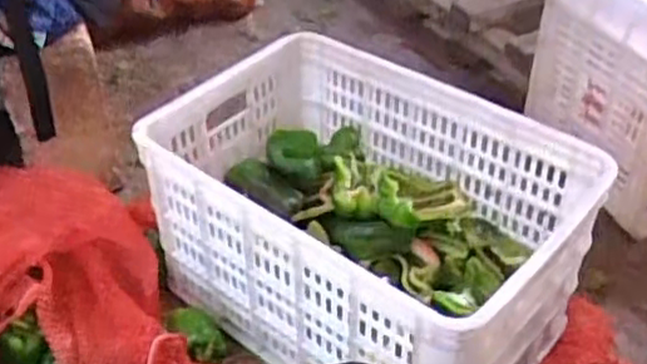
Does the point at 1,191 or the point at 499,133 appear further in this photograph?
the point at 1,191

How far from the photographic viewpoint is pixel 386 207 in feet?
3.34

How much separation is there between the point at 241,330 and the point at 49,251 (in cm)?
29.0

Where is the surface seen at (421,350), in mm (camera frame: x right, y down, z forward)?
(99, 171, 771)

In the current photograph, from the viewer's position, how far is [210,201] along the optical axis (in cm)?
91.3

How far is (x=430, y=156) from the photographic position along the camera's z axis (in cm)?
107.8

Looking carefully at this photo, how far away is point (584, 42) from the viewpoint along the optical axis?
1.12m

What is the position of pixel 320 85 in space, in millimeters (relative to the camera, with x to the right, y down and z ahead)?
(-6, -146, 1164)

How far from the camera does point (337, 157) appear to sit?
3.534 feet

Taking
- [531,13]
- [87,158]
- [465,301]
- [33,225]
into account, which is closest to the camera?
[465,301]

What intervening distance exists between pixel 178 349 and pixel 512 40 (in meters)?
0.80

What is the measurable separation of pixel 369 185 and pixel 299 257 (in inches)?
9.90

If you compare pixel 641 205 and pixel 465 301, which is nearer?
pixel 465 301

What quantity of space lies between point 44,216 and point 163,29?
70.8 cm

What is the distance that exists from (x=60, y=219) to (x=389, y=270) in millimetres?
472

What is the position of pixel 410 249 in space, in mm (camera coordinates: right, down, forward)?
(114, 88, 1002)

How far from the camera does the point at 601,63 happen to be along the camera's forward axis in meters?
1.15

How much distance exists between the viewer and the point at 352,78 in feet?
3.62

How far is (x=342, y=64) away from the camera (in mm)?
1105

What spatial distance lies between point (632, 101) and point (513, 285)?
497mm

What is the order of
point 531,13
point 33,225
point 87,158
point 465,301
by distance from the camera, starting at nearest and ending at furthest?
1. point 465,301
2. point 33,225
3. point 87,158
4. point 531,13

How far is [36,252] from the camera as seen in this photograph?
1037mm
